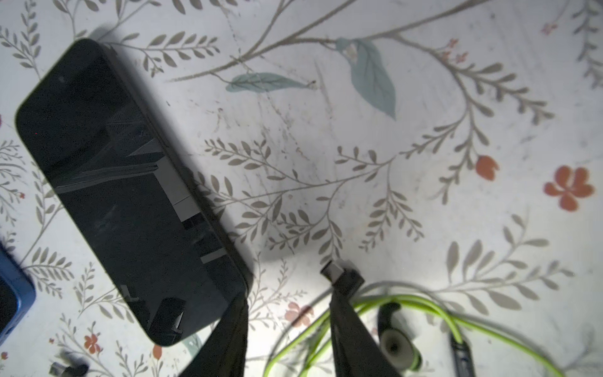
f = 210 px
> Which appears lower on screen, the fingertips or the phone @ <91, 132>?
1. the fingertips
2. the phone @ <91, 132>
1
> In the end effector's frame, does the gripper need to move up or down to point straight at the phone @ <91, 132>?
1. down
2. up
2
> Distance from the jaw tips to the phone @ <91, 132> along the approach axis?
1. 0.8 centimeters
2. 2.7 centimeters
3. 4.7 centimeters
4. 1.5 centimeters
3
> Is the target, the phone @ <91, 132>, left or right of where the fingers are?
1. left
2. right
1
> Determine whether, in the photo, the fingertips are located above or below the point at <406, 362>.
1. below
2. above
2
